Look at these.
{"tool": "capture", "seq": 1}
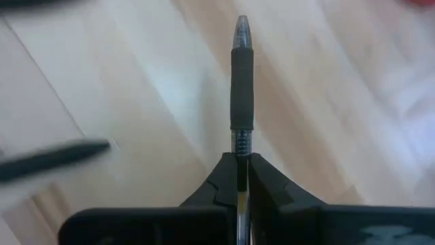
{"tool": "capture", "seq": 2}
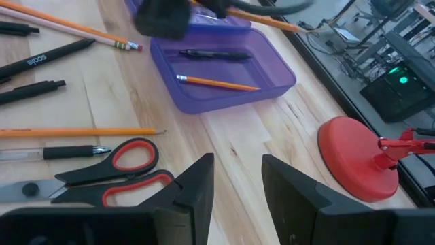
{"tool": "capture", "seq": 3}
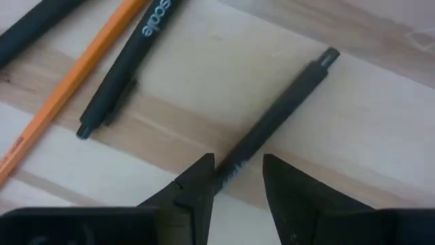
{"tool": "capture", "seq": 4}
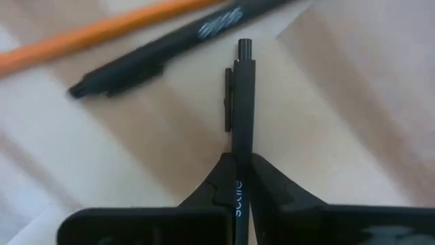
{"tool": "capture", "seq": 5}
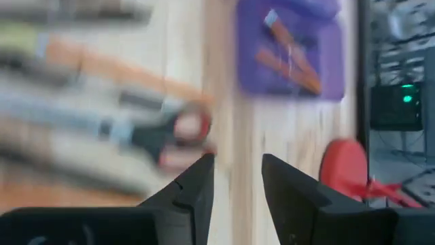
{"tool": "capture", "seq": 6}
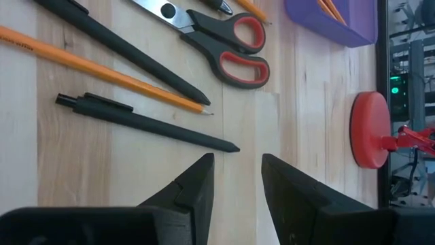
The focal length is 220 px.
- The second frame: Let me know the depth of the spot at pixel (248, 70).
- 393 millimeters.
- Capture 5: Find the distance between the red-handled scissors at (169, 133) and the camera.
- 221 millimeters.
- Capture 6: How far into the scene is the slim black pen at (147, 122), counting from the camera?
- 153 millimeters.
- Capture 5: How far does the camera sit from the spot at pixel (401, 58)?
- 2553 millimeters.
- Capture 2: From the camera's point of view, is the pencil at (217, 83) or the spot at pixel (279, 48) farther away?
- The spot at pixel (279, 48).
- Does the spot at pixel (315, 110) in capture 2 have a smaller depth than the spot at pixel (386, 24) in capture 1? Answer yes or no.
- No.
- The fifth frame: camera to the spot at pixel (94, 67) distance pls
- 190 millimeters.
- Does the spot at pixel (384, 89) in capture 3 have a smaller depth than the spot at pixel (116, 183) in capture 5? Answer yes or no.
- Yes.
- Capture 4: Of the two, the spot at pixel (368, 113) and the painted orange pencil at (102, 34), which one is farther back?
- The spot at pixel (368, 113).
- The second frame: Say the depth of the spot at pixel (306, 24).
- 2960 millimeters.
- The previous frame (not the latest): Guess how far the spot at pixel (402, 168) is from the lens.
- 2750 millimeters.
